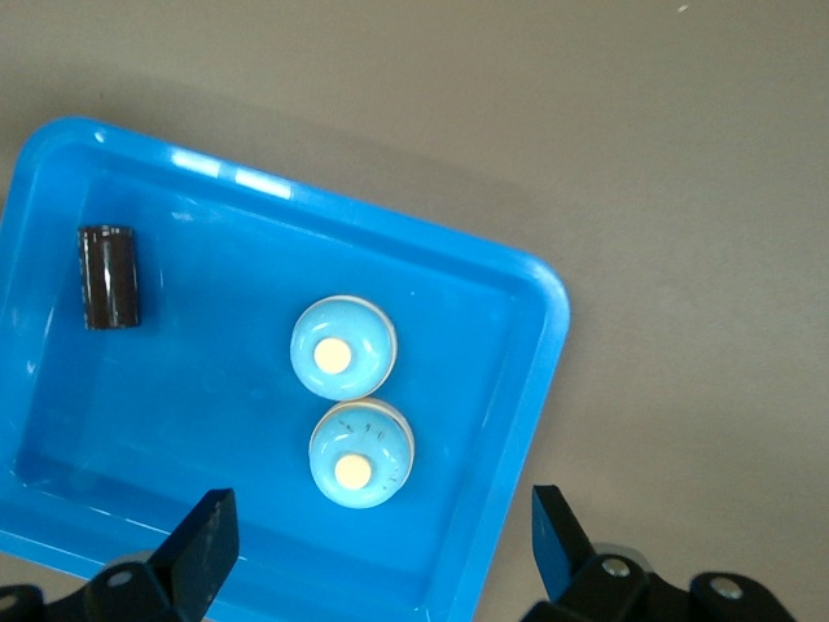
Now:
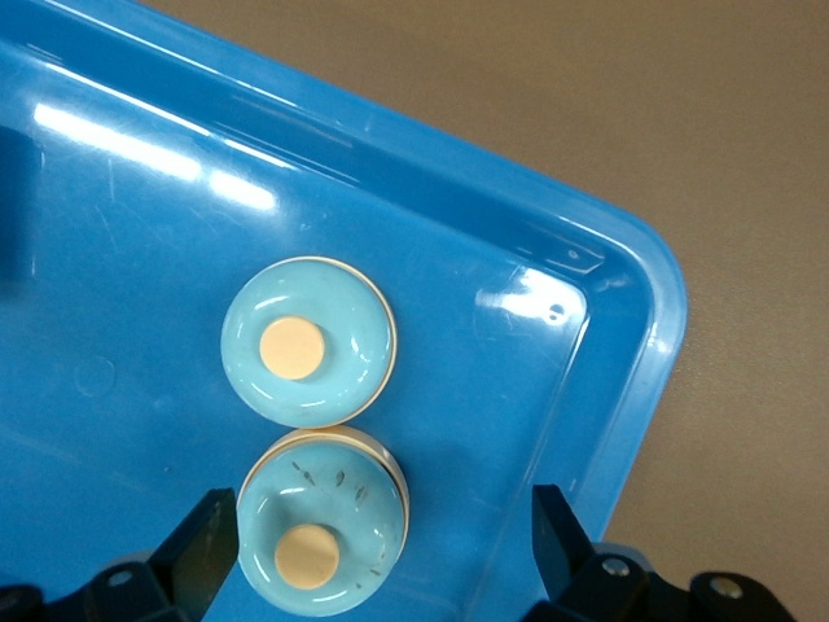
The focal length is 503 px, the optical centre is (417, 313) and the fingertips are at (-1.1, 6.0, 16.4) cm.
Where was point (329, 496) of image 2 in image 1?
[362, 438]
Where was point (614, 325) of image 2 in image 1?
[528, 321]
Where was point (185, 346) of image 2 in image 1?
[266, 355]
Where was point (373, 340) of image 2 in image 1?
[378, 346]
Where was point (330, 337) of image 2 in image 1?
[353, 347]
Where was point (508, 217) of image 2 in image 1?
[454, 262]
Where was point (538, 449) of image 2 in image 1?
[491, 402]
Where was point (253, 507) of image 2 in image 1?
[320, 447]
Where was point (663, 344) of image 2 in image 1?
[555, 330]
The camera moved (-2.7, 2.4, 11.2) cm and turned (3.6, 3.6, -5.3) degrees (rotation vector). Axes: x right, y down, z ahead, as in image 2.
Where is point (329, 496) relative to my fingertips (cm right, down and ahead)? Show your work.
Match in image 1: (362, 438)
Lens distortion: small
With the camera's turn undone = (362, 438) rotated by (-3.6, -3.6, 5.3) degrees = (315, 466)
Disparity in y = 466 - 496 = -30 px
Pixels from centre = 466 - 313 = 153 px
Depth = (focal length * move down - pixels from centre * move ahead) / disparity = (503 * 2.4 - 153 * 11.2) / (-30) = (1207.2 - 1713.6) / (-30) = -506.4 / (-30) = 16.9 cm
Right of the camera = (x - centre x) * depth / focal length = (329 - 417) * 16.9 / 503 = -3.0 cm
Down from the camera = (y - centre y) * depth / focal length = (496 - 313) * 16.9 / 503 = 6.1 cm
Offset = (right, down, depth) - fingertips = (-3.0, 6.1, 16.9) - (-1.1, 6.0, 16.4) = (-1.9, 0.1, 0.5) cm
If I closed now, would that point be between the fingertips? yes
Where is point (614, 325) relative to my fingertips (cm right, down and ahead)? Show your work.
Match in image 1: (528, 321)
Lens distortion: small
With the camera's turn undone = (528, 321) rotated by (-3.6, -3.6, 5.3) degrees = (493, 361)
Disparity in x = 493 - 614 = -121 px
Pixels from centre = 493 - 417 = 76 px
Depth = (focal length * move right - pixels from centre * move ahead) / disparity = (503 * (-2.7) - 76 * 11.2) / (-121) = (-1358.1 - 851.2) / (-121) = -2209.3 / (-121) = 18.3 cm
Right of the camera = (x - centre x) * depth / focal length = (614 - 417) * 18.3 / 503 = 7.2 cm
Down from the camera = (y - centre y) * depth / focal length = (325 - 313) * 18.3 / 503 = 0.4 cm
Offset = (right, down, depth) - fingertips = (7.2, 0.4, 18.3) - (-1.1, 6.0, 16.4) = (8.3, -5.6, 1.9) cm
If I closed now, would that point be between the fingertips? no
